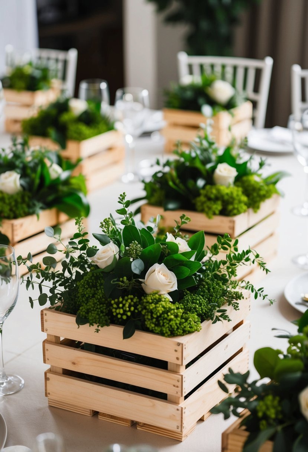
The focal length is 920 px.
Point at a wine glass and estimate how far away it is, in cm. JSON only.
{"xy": [131, 122], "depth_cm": 232.0}
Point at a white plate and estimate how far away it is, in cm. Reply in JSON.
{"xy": [268, 142], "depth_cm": 248.6}
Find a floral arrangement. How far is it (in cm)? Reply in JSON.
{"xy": [142, 278], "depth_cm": 146.9}
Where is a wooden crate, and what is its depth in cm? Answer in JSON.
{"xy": [167, 381], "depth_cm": 142.9}
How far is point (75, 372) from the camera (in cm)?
151.4
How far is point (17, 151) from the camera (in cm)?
196.9
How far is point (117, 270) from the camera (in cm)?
145.2
